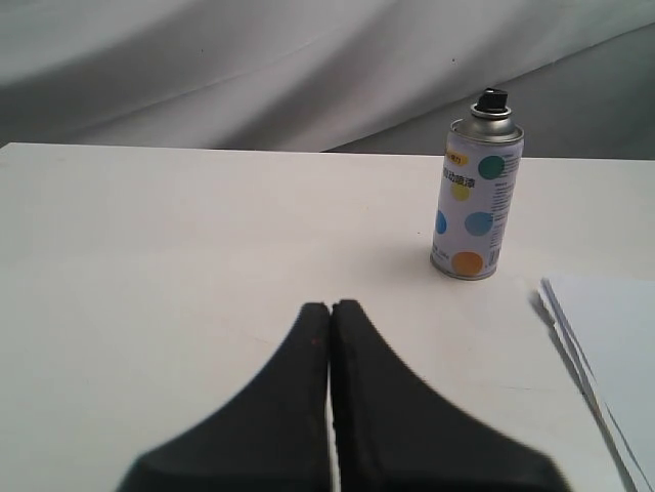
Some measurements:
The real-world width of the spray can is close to 5.7 cm.
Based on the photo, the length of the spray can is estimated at 16.3 cm.
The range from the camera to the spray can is 39.1 cm.
